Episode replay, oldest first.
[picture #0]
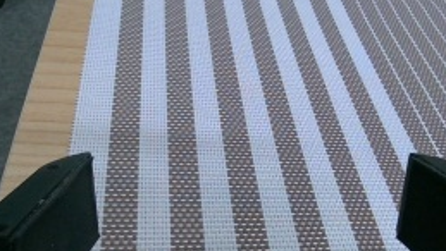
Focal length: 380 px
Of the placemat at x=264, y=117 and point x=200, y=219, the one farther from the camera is the placemat at x=264, y=117.
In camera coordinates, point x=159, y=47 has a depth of 19 cm.
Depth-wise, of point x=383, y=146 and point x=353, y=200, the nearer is point x=353, y=200.
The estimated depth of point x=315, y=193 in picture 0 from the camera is 15 cm.
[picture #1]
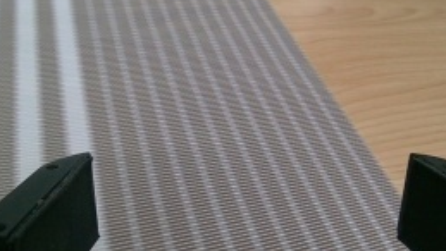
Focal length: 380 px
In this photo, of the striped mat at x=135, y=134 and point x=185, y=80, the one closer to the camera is the striped mat at x=135, y=134.
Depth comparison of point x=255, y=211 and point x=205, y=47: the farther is point x=205, y=47.
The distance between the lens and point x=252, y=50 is 26 cm.
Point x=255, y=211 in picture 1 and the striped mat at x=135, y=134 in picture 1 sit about 7 cm from each other.
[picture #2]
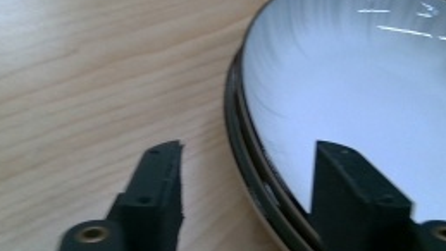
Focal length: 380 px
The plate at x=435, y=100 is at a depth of 21 cm.
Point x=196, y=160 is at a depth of 17 cm.
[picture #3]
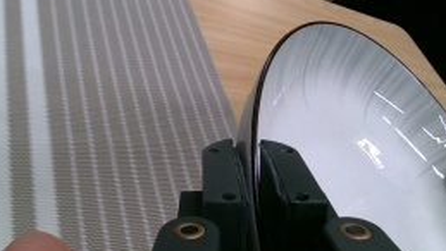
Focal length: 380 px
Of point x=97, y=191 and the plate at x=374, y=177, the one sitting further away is point x=97, y=191.
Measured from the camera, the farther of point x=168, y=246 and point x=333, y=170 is point x=333, y=170.
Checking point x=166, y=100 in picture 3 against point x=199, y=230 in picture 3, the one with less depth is point x=199, y=230 in picture 3.
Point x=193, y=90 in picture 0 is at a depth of 17 cm.
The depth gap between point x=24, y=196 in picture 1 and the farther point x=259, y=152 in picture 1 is 13 cm.
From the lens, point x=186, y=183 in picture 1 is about 18 cm away.
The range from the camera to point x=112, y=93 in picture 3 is 27 cm.
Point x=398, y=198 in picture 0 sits 15 cm from the camera.
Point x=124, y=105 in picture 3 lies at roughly 27 cm from the camera.
